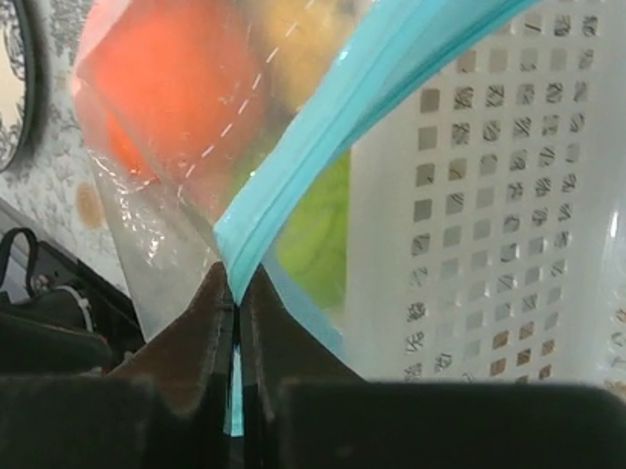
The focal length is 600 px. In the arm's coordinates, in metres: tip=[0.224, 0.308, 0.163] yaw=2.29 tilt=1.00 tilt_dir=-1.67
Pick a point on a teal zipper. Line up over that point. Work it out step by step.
Teal zipper: at (371, 75)
Spot straight below the gripper: (341, 246)
Gap right in the image ≈ 0.029 m
Gap up in the image ≈ 0.049 m
Image right, in the arm's axes = (cos(yaw), sin(yaw)) = (cos(2.29), sin(2.29)) = (-0.659, 0.752)
Image up, in the arm's axes = (-sin(yaw), cos(yaw)) = (-0.752, -0.659)
Move = gap right × image right + gap up × image up = 0.029 × (-0.659, 0.752) + 0.049 × (-0.752, -0.659) = (-0.056, -0.010) m
Goal = tip + move = (0.224, 0.308) + (-0.056, -0.010) = (0.168, 0.298) m
Distance to move = √((-0.056)² + (-0.010)²) = 0.057 m
Already lined up (within 0.02 m)? 0.057 ≥ 0.02, so no
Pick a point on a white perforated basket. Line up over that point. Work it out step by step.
White perforated basket: at (541, 213)
Spot straight below the gripper: (341, 246)
Gap right in the image ≈ 0.029 m
Gap up in the image ≈ 0.004 m
Image right, in the arm's axes = (cos(yaw), sin(yaw)) = (cos(2.29), sin(2.29)) = (-0.659, 0.752)
Image up, in the arm's axes = (-sin(yaw), cos(yaw)) = (-0.752, -0.659)
Move = gap right × image right + gap up × image up = 0.029 × (-0.659, 0.752) + 0.004 × (-0.752, -0.659) = (-0.022, 0.019) m
Goal = tip + move = (0.224, 0.308) + (-0.022, 0.019) = (0.202, 0.327) m
Distance to move = √((-0.022)² + 0.019²) = 0.029 m
Already lined up (within 0.02 m)? 0.029 ≥ 0.02, so no
